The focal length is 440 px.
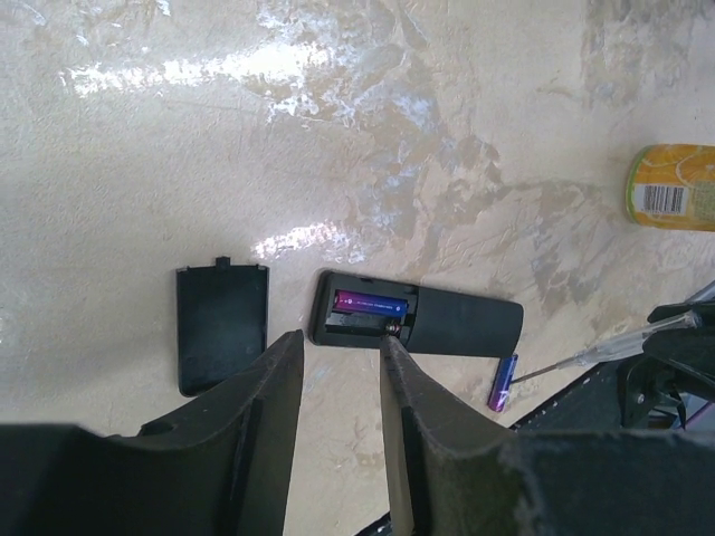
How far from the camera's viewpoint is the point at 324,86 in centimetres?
19.4

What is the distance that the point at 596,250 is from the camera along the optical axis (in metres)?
0.338

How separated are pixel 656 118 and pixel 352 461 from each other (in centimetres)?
34.4

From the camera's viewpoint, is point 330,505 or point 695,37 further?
point 695,37

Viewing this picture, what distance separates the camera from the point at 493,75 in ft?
0.798

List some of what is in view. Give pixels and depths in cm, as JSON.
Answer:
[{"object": "remote control", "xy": [447, 324], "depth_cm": 25.0}, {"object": "yellow can", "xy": [674, 188], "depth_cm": 31.1}]

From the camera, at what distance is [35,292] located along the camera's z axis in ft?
0.508

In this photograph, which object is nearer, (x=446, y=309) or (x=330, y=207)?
(x=330, y=207)

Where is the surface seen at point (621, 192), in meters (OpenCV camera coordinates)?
(0.201, -0.062, 0.338)

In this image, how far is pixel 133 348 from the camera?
6.96 inches

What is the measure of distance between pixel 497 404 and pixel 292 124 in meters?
0.238

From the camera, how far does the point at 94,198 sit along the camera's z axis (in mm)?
158

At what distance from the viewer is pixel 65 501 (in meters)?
0.034

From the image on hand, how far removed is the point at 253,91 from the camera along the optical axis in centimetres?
17.8

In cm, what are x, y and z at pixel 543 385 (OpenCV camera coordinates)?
(14.2, 9.1, 34.5)

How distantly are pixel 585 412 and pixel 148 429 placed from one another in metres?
0.399

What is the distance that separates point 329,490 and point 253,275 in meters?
0.141

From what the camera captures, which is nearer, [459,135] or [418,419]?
[418,419]
